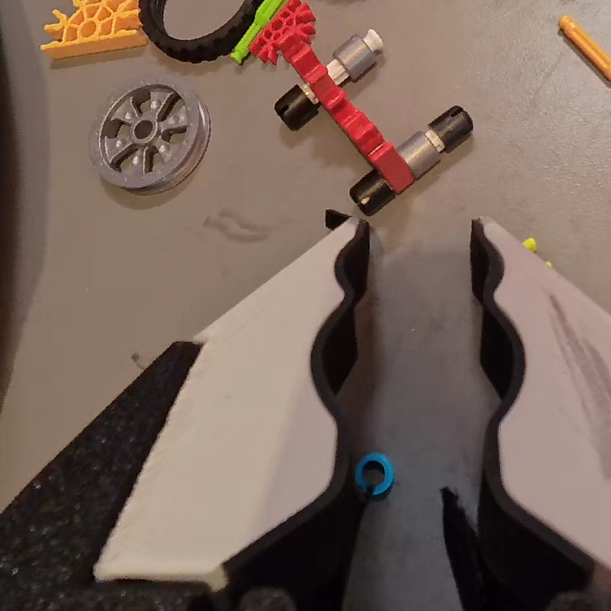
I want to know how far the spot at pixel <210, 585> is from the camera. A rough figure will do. 7 centimetres
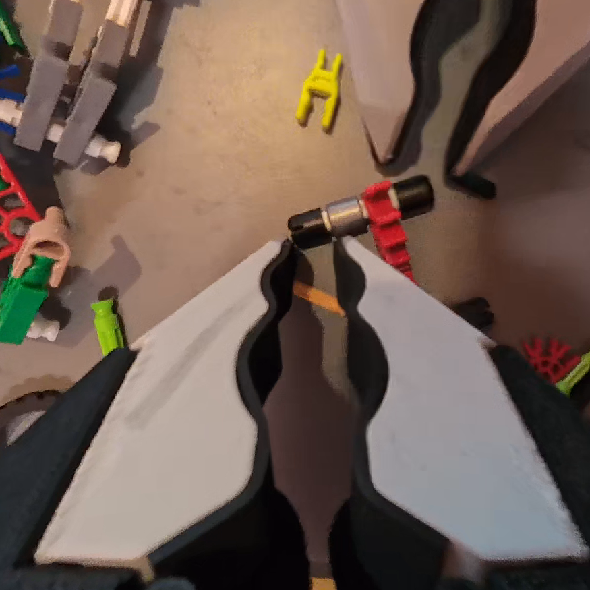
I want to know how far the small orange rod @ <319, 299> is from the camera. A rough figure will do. 16 centimetres
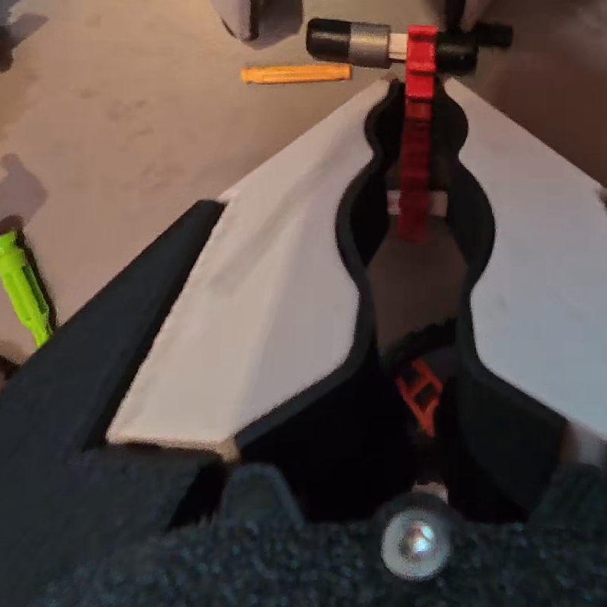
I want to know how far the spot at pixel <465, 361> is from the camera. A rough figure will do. 7 centimetres
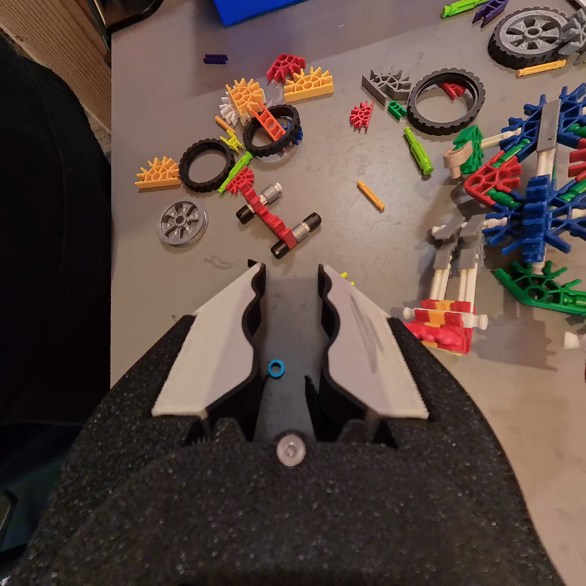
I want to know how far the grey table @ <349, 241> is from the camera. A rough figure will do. 16 centimetres
